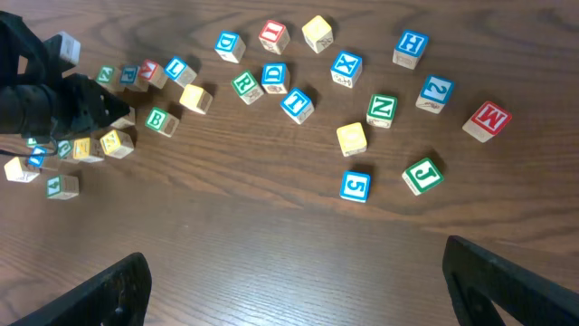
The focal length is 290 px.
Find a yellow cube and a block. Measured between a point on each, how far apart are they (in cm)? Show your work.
Yellow cube: at (350, 132), depth ≈ 35.1 cm
Block: at (489, 119), depth ≈ 31.9 cm
Difference in the image plane ≈ 14.7 cm
Depth difference = 35.1 - 31.9 = 3.2 cm
Distance = √(difference in the image plane² + depth difference²) = √(14.7² + 3.2²) = 15.0 cm
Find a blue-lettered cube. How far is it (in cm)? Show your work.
Position in the image: (346, 67)
Edge pixels: (339, 83), (354, 54)
Size in the image = √((354 - 339)² + (83 - 54)²) = 33 px
Real size ≈ 4.0 cm
Depth = focal length · real size / size in the image = 290 · 4.0 / 33 = 35.2 cm
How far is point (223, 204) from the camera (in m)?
0.405
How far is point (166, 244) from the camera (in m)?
0.414
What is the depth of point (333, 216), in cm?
36.6
